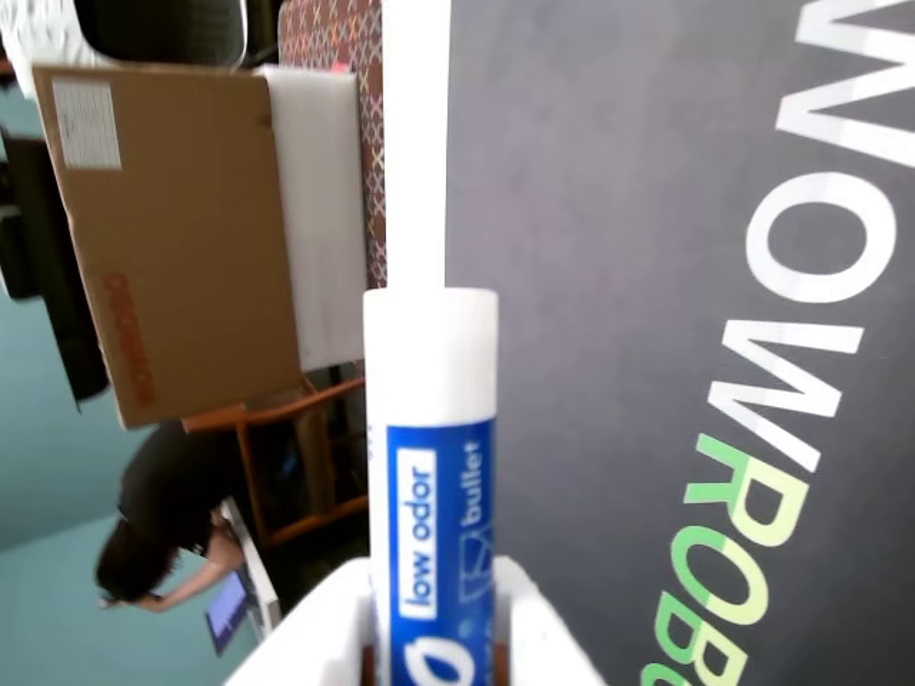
Give me the longest visible dimension of the cardboard box @ <172, 216>. Answer in centimetres.
Answer: 37.7 cm
Estimate depth: the blue marker @ <429, 473>. Answer in centimetres.
Answer: 8.1 cm
What distance separates the cardboard box @ <172, 216> from the blue marker @ <429, 473>? Answer in centimetres.
Answer: 55.5 cm
